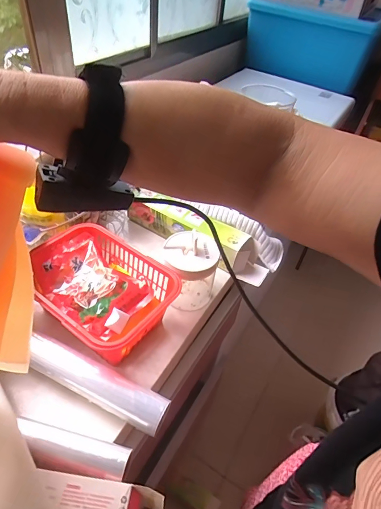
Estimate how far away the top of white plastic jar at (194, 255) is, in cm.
57.3
